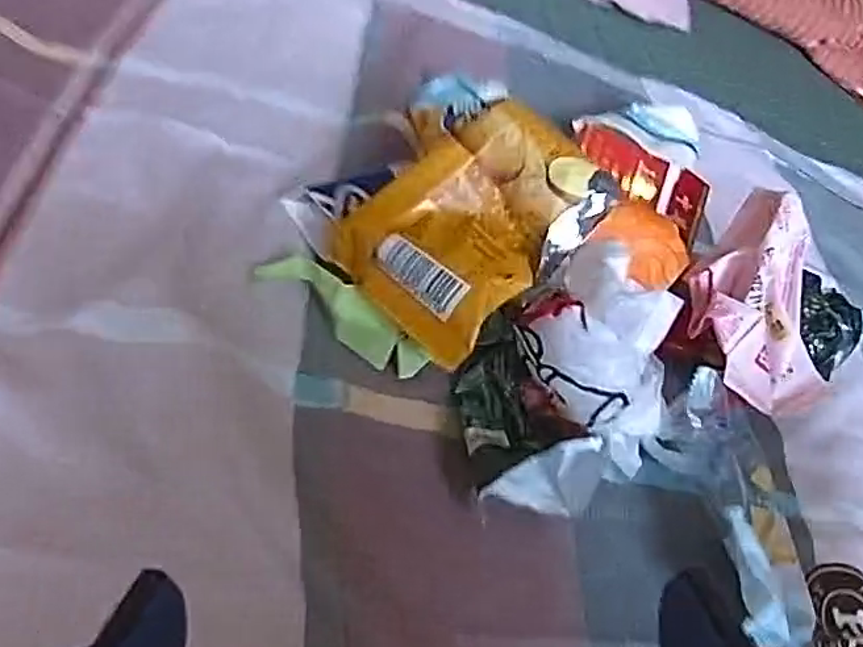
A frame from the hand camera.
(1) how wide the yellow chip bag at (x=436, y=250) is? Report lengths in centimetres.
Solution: 6.9 centimetres.
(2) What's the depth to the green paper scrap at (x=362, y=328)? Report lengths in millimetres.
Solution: 346 millimetres.
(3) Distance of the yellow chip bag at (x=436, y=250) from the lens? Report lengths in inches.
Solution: 12.6 inches.
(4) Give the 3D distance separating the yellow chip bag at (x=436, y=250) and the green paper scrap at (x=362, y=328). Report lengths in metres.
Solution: 0.050 metres.
